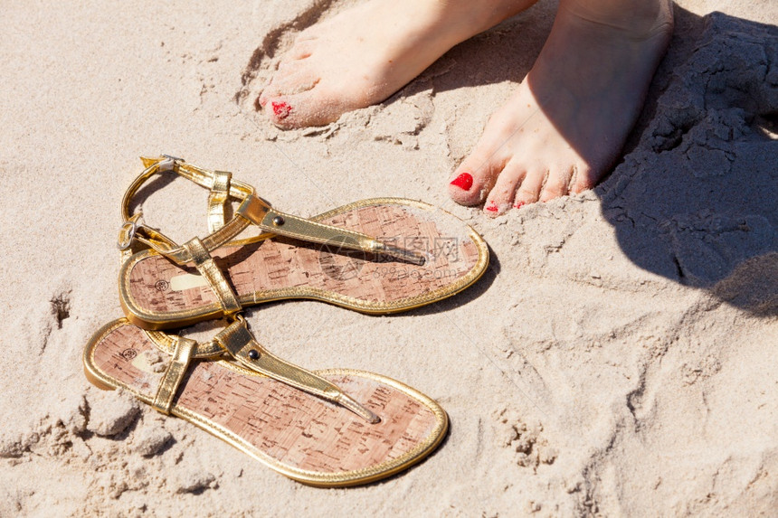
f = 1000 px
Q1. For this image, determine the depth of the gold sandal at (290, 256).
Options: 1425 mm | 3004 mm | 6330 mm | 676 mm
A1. 676 mm

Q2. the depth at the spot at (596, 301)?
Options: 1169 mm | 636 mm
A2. 636 mm

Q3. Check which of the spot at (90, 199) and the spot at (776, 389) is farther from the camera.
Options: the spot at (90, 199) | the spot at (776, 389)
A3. the spot at (90, 199)

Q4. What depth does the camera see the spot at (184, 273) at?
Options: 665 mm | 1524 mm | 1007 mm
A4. 665 mm

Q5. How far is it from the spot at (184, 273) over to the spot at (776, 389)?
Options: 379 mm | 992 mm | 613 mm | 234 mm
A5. 379 mm

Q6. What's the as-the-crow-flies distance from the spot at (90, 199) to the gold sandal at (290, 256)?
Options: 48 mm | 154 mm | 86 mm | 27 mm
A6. 154 mm

